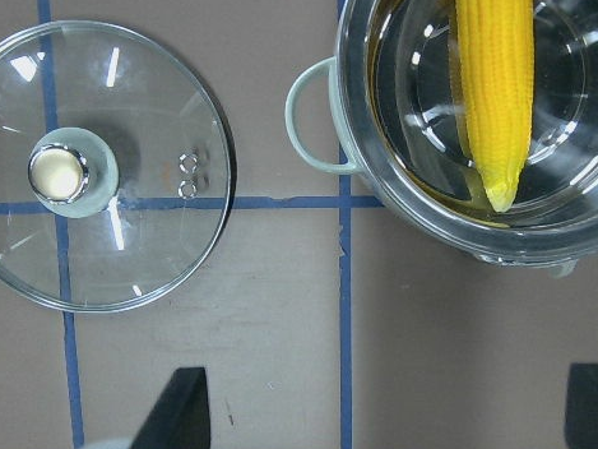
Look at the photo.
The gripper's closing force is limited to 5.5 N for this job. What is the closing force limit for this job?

5.5 N

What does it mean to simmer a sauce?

Cook it gently just below boiling

So which is further, the point at (x=221, y=91) or the corn located at (x=495, y=60)?

the point at (x=221, y=91)

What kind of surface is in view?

It is a flat, grayish-brown surface marked with straight blue lines.

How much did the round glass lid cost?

The photo doesn't show what the lid cost, so I can't tell.

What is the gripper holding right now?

Nothing

